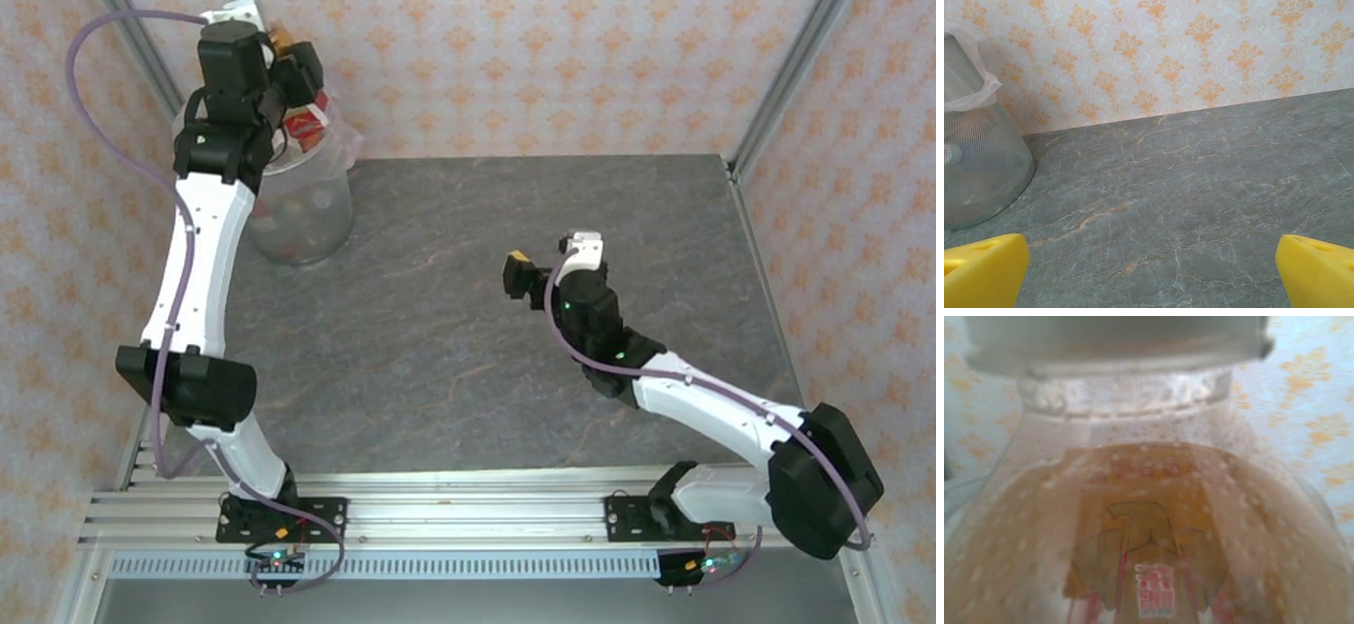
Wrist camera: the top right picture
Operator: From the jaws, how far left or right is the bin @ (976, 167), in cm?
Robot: 29.1 cm to the left to line up with the bin @ (976, 167).
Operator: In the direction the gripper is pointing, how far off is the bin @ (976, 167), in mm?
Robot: Looks like 290 mm.
